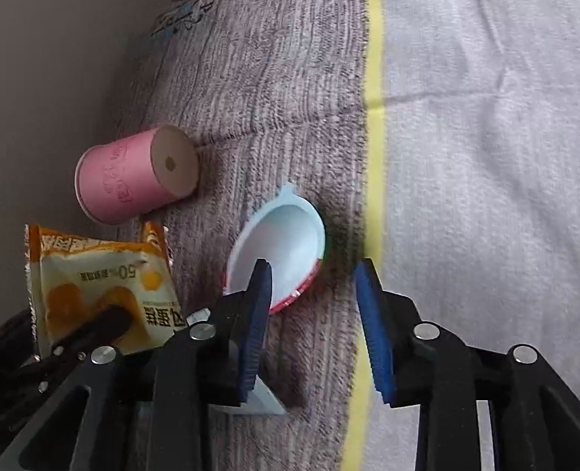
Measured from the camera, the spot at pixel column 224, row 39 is 0.26 m away.
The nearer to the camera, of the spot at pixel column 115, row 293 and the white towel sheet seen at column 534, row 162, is the white towel sheet seen at column 534, row 162.
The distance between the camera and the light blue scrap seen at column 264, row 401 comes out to 0.17 m.
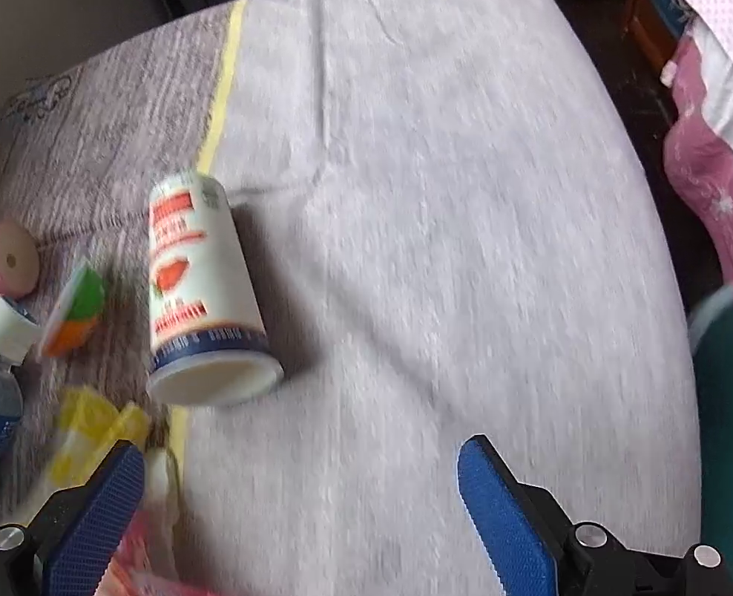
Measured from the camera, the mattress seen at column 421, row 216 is 0.23 m away.
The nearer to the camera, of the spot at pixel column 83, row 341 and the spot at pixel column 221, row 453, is the spot at pixel column 221, row 453.
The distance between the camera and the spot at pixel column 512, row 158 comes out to 0.23 m.
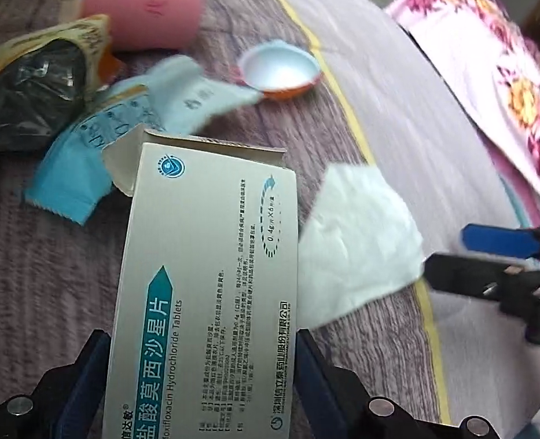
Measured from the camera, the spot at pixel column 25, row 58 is 0.12 m away.
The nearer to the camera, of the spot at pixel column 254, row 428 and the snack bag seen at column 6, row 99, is the spot at pixel column 254, row 428.
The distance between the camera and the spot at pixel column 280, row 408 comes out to 0.10 m.
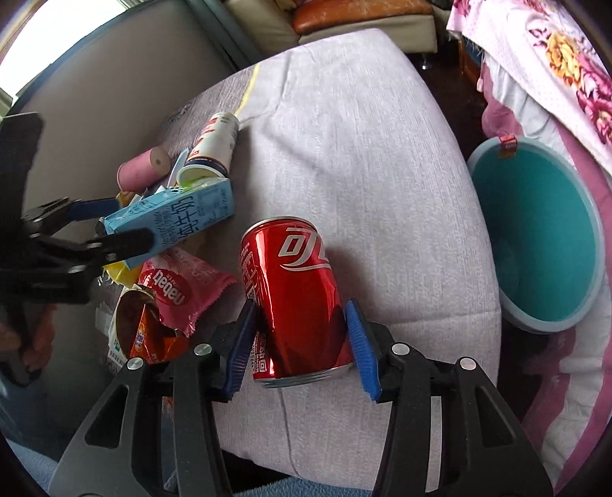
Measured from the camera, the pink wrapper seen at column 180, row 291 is 0.18 m away.
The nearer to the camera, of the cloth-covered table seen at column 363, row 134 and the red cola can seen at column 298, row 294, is the red cola can.
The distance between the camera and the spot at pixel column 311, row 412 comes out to 0.14 m.
